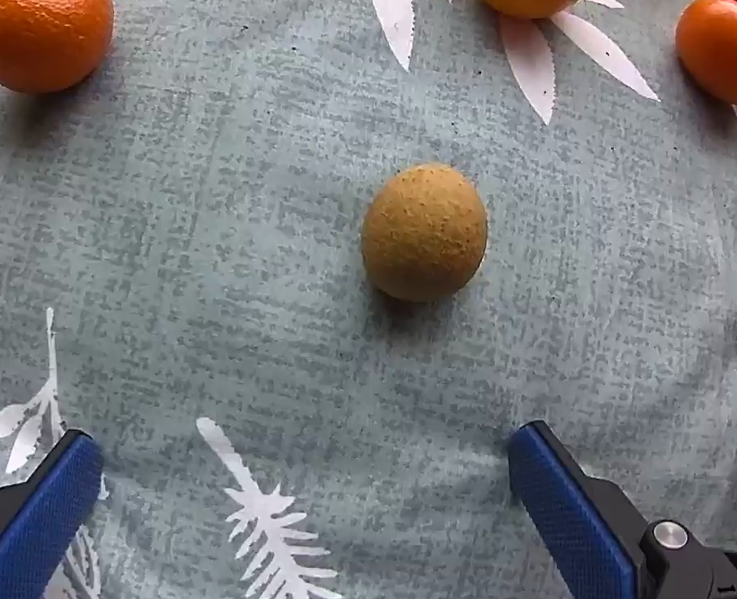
point (284, 290) distance to camera - 4.0 inches
depth reading for point (640, 86) - 4.8 inches
dist point (284, 290) to point (383, 445) - 1.5 inches
distance camera to point (424, 209) - 3.5 inches
